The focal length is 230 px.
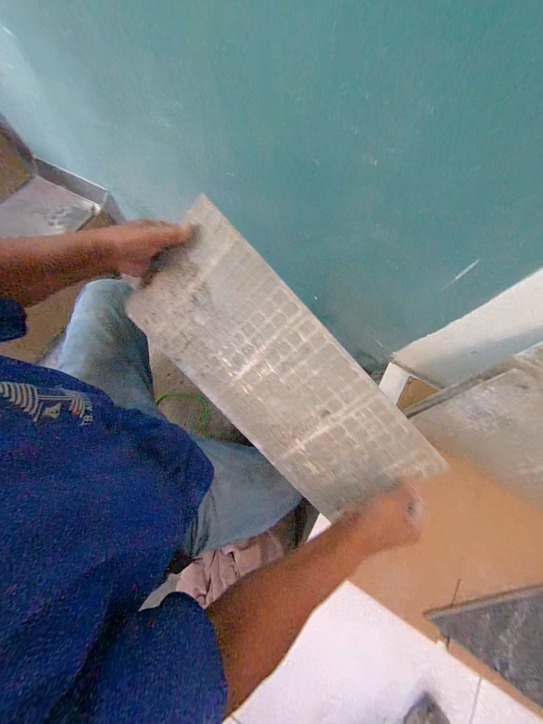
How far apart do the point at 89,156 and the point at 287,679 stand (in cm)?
130.5

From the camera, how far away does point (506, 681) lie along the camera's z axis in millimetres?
438

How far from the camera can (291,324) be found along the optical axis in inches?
13.49

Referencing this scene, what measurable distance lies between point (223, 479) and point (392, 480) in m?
0.35

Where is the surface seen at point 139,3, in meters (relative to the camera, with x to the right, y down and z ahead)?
(-0.133, -0.361, 0.234)

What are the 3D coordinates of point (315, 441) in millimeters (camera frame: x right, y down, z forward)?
(70, 127, 373)

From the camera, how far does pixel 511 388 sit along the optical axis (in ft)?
1.28

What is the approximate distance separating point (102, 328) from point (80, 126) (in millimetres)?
476

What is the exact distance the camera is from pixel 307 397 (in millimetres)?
361

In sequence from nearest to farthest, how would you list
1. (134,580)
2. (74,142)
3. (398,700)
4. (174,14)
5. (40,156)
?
(174,14), (134,580), (398,700), (74,142), (40,156)

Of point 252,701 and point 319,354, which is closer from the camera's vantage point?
point 319,354

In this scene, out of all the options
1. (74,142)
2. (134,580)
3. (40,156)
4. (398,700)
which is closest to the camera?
(134,580)

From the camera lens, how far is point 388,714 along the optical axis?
1.436ft

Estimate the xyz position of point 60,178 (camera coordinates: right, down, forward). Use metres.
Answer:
(-0.638, -0.556, 0.703)

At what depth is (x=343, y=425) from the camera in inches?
14.03

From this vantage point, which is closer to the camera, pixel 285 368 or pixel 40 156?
pixel 285 368

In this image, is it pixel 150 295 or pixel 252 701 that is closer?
pixel 150 295

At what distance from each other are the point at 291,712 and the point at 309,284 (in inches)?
33.75

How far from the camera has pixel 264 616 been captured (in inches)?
11.54

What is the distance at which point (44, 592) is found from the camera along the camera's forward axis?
31.0 cm

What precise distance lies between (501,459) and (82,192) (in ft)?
4.37

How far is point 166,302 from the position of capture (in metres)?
0.38
